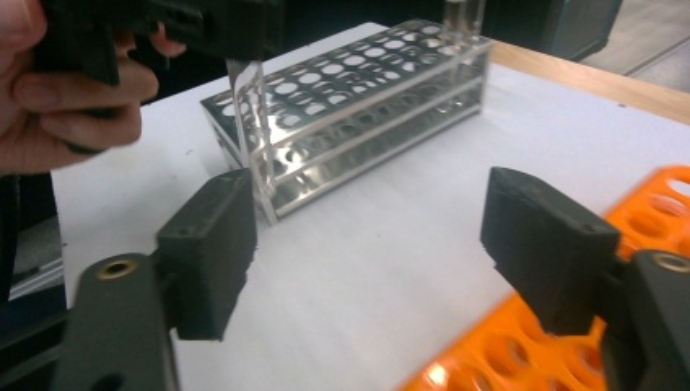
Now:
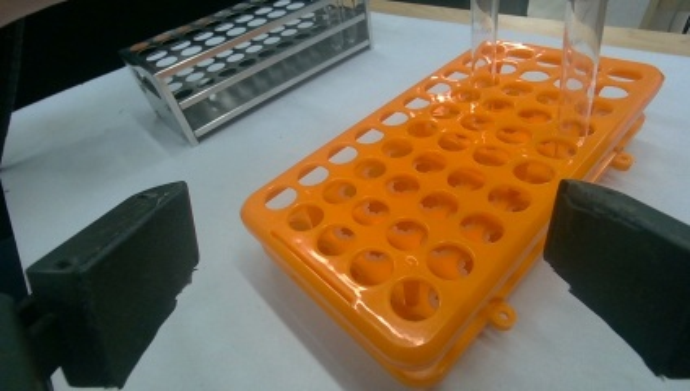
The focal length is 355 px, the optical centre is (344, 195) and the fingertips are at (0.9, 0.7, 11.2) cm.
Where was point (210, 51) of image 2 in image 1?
[309, 127]
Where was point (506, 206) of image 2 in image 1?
out of view
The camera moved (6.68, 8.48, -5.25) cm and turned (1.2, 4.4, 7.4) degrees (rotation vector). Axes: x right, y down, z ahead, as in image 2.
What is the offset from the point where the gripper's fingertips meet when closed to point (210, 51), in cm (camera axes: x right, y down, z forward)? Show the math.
Match in image 1: (309, 127)
Lens distortion: small
Corrected for the turn = (309, 127) rotated by (-1.2, -4.4, -7.4) degrees = (273, 141)
Disparity in y = 141 − 51 = 90 px
Pixels from centre = 141 − 195 = -54 px
Depth = (focal length × move down − pixels from centre × move ahead) / disparity = (355 × 8.48 − (-54) × (-5.25)) / 90 = (3010.4 − 283.5) / 90 = 2726.9 / 90 = 30.3 cm
Right of the camera = (x − centre x) × depth / focal length = (210 − 344) × 30.3 / 355 = -11.4 cm
Down from the camera = (y − centre y) × depth / focal length = (51 − 195) × 30.3 / 355 = -12.3 cm
Offset = (right, down, depth) − fingertips = (-11.4, -12.3, 30.3) − (0.9, 0.7, 11.2) = (-12.3, -13.0, 19.1) cm
Between the fingers? no
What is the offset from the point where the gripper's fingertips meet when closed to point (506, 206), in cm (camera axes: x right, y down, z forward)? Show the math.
Match in image 1: out of view, so can't triangulate
Estimated depth ≈ 16.6 cm
Right of the camera = (x − centre x) × depth / focal length = (506 − 344) × 16.6 / 355 = 7.6 cm
Down from the camera = (y − centre y) × depth / focal length = (206 − 195) × 16.6 / 355 = 0.5 cm
Offset = (right, down, depth) − fingertips = (7.6, 0.5, 16.6) − (0.9, 0.7, 11.2) = (6.7, -0.2, 5.4) cm
Between the fingers? no
